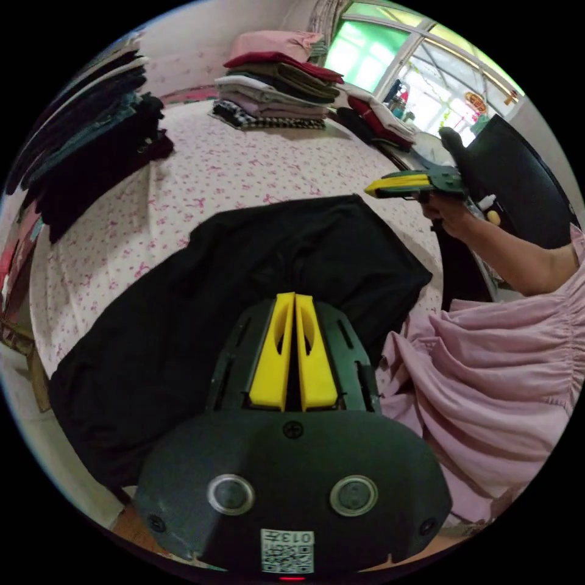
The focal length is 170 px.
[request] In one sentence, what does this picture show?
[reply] A fisheye view from a gripper with yellow jaws shows a black garment spread on a floral-covered bed, with stacks of folded clothes behind it and a person in pink holding a second gripper on the right.
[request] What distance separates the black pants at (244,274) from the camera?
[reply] 9.7 in
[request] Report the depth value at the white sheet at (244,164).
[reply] 13.5 in
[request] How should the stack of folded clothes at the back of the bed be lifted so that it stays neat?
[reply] Support it from underneath, keeping it level.
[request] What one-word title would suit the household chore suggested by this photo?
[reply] Laundry
